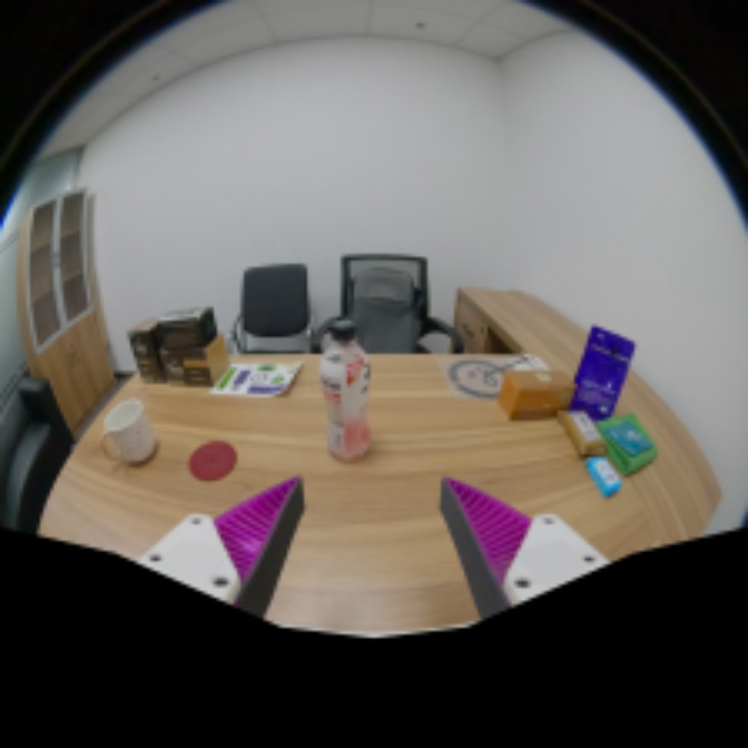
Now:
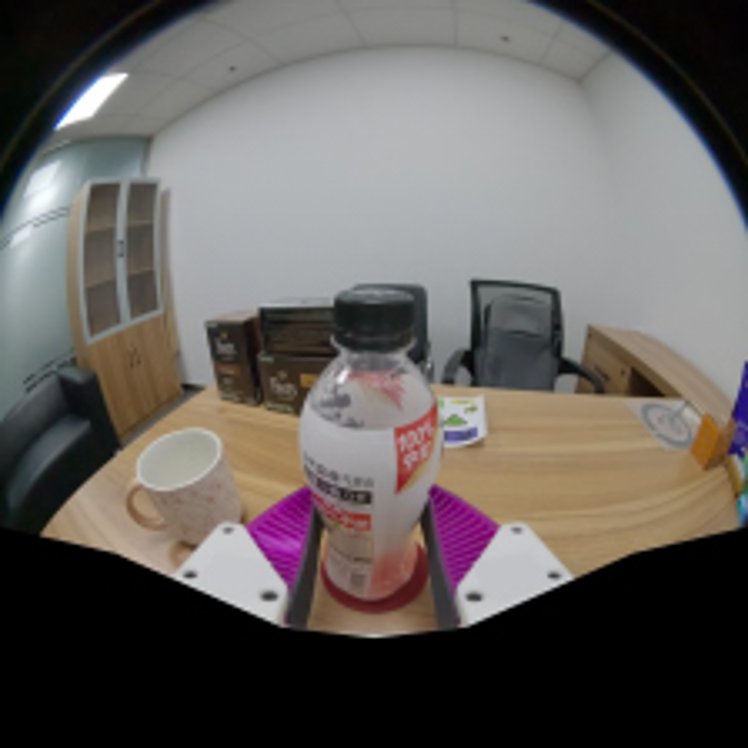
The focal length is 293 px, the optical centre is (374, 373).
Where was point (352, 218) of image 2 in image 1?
[246, 207]
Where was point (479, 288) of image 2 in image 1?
[349, 263]
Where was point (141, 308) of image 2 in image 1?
[75, 310]
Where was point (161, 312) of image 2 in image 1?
[91, 310]
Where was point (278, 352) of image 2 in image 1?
[171, 348]
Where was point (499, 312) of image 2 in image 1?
[362, 283]
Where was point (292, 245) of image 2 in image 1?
[196, 235]
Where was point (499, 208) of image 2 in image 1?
[379, 186]
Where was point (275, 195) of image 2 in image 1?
[181, 191]
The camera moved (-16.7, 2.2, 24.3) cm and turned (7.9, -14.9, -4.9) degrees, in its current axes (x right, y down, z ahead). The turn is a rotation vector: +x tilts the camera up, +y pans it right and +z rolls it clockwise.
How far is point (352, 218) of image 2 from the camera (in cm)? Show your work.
Match in image 1: (246, 207)
Lens distortion: too large to triangulate
Depth ≈ 147.3 cm
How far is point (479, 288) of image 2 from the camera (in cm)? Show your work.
Match in image 1: (349, 263)
Lens distortion: too large to triangulate
Depth ≈ 114.4 cm
